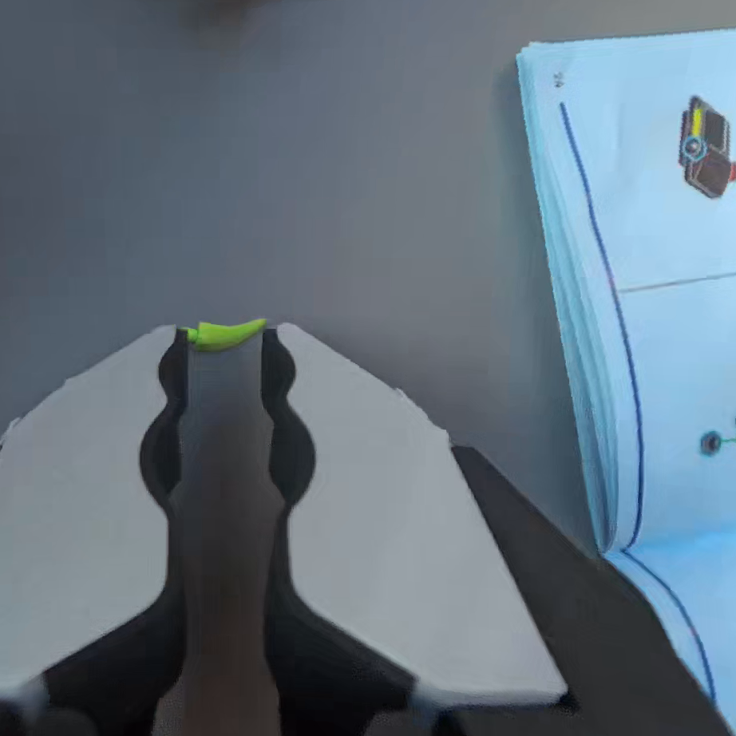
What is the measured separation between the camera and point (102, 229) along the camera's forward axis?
0.15m

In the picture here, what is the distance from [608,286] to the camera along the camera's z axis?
17.4cm

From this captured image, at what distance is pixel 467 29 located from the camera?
0.18 meters

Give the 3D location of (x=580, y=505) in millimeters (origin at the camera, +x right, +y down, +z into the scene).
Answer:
(52, 37, 185)

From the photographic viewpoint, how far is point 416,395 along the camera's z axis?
172mm

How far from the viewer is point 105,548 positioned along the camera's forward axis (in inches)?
2.81

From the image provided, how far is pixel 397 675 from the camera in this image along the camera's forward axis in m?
0.07

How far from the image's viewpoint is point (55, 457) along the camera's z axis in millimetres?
83

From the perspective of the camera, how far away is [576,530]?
18.4 centimetres

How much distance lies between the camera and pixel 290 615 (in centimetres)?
7.0
